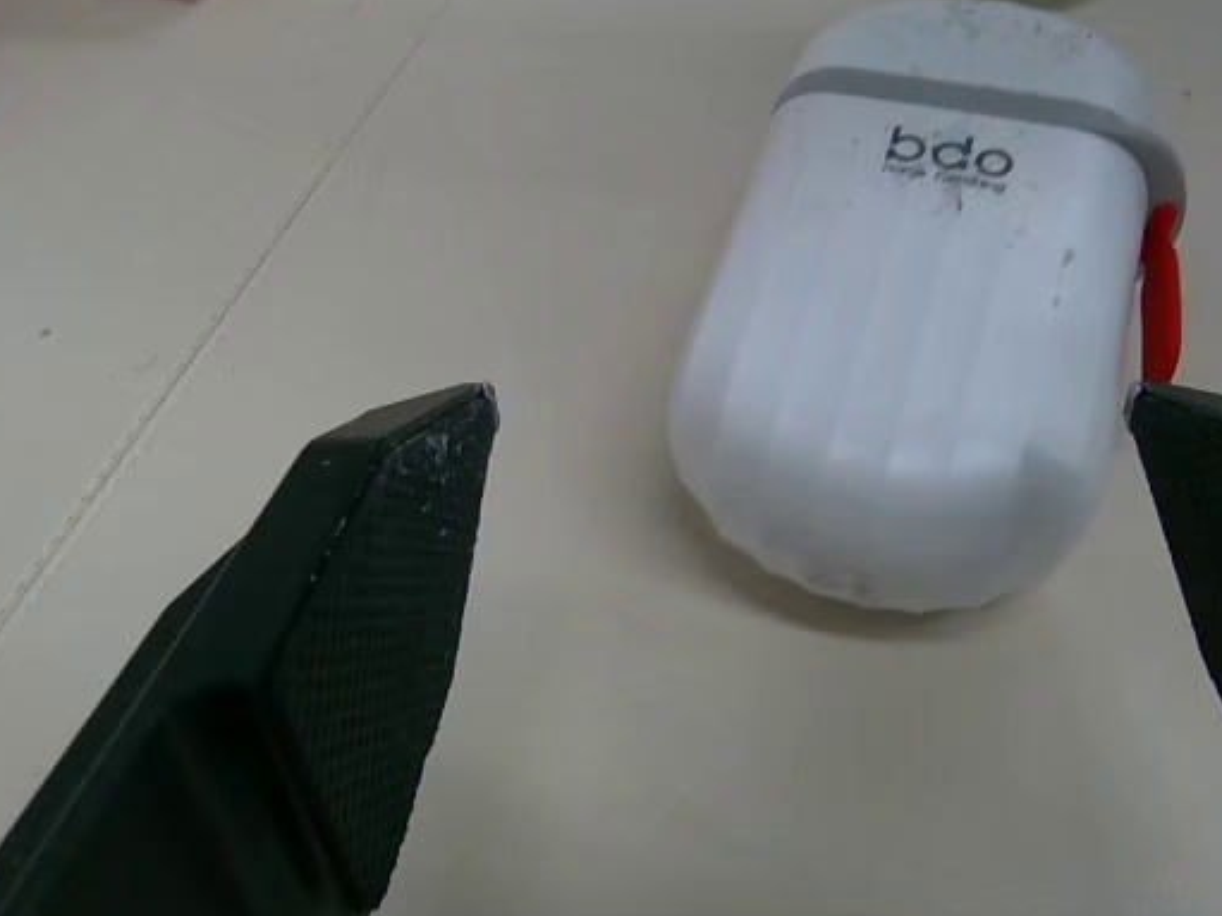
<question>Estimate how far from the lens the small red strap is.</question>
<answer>15.7 cm</answer>
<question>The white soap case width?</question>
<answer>6.0 cm</answer>
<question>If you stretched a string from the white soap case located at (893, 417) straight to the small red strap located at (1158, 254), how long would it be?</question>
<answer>6.6 cm</answer>
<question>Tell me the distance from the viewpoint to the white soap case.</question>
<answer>12.3 cm</answer>
